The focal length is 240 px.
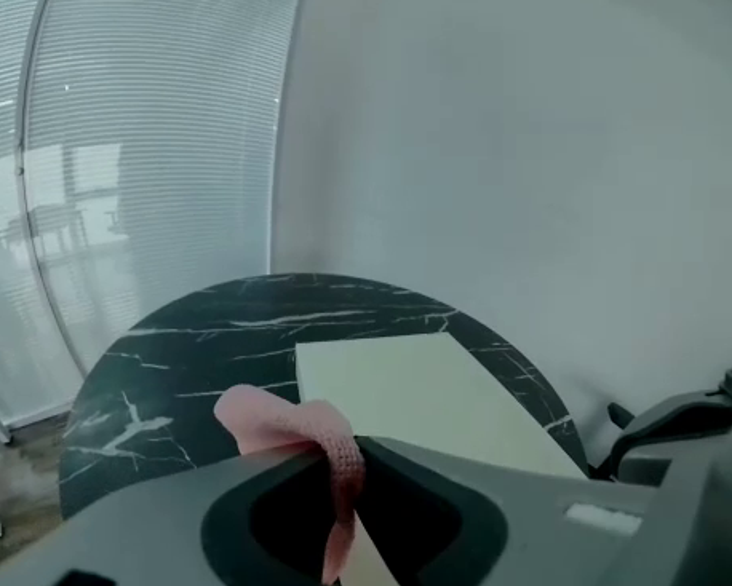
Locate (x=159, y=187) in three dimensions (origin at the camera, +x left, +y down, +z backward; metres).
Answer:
(0.824, -0.449, -0.752)

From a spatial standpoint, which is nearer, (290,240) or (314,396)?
(314,396)

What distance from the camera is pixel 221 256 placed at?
3.468 feet

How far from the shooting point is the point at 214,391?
0.258 meters

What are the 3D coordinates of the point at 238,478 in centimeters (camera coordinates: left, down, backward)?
(3.9, 5.7, -5.6)

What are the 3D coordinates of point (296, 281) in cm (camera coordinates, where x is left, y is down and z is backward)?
(18.4, -3.1, -62.5)

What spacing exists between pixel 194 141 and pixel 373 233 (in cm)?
88.1

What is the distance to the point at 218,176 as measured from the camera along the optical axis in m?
0.914

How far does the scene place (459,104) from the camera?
2.445 ft

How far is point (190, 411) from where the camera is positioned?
0.730 feet

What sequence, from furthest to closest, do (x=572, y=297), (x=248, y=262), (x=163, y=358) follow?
(x=248, y=262), (x=572, y=297), (x=163, y=358)

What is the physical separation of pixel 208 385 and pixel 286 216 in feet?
3.606

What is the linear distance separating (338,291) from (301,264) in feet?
2.730

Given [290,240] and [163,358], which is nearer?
[163,358]

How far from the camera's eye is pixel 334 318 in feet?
1.584

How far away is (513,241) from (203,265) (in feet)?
4.181

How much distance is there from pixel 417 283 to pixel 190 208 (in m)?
1.027

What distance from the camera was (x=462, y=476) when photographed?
0.060 m

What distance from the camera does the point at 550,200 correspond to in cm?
62.3

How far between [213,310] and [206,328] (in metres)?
0.063

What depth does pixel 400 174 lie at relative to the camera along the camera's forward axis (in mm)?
965

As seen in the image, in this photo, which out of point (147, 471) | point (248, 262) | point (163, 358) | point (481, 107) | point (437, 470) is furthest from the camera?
point (248, 262)

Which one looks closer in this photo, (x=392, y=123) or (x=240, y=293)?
(x=240, y=293)
